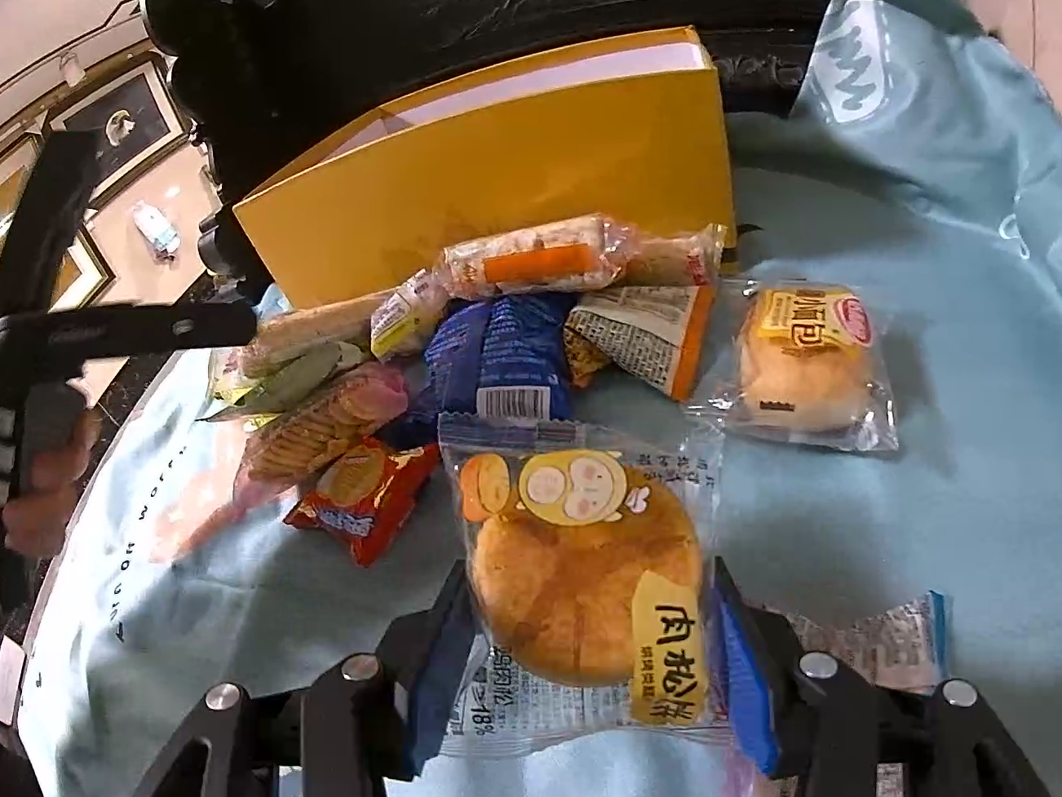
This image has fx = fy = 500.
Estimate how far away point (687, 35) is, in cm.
30.8
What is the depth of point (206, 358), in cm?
38.5
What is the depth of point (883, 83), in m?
0.238
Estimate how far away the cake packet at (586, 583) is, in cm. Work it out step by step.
Actual size ~ 5.1 cm
Opposite edges: (471, 585), (708, 582)
Apparent size = sqrt((708 - 471)**2 + (585 - 582)**2) = 237 px
Distance = focal length * actual size / apparent size = 500 * 5.1 / 237 = 10.8 cm
